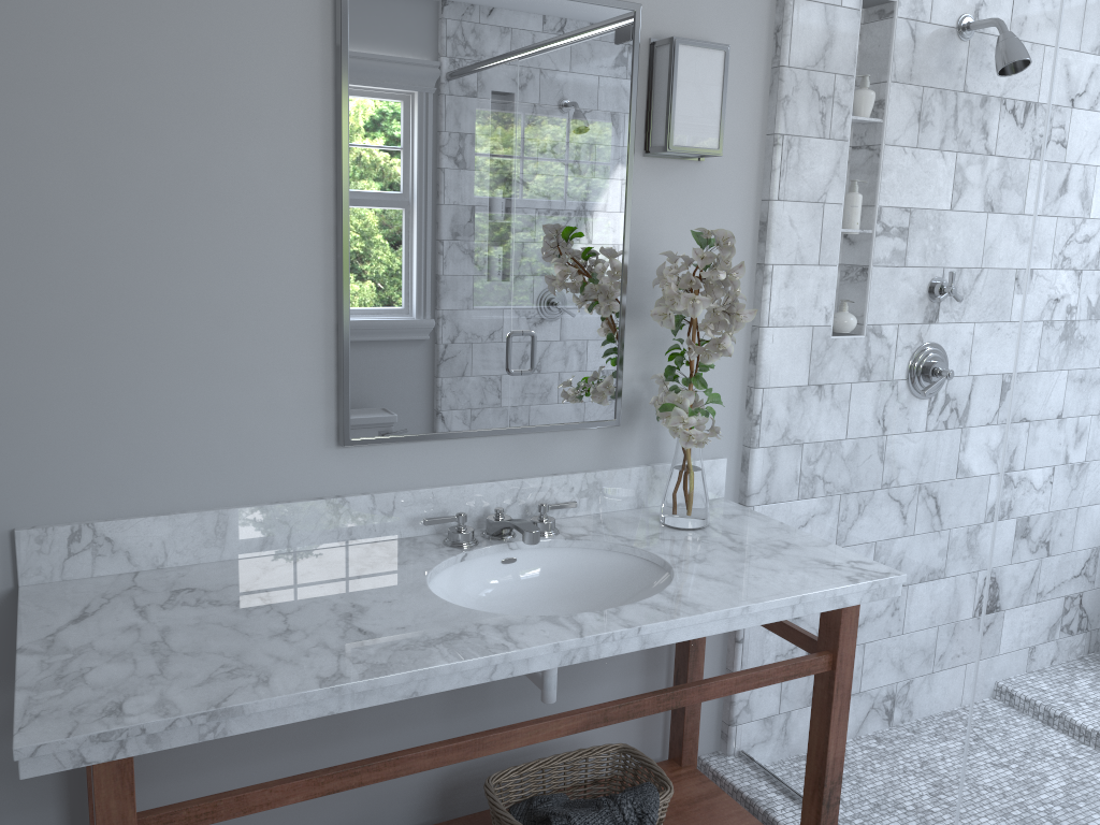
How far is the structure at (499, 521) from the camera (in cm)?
216.0
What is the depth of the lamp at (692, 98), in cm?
224.1
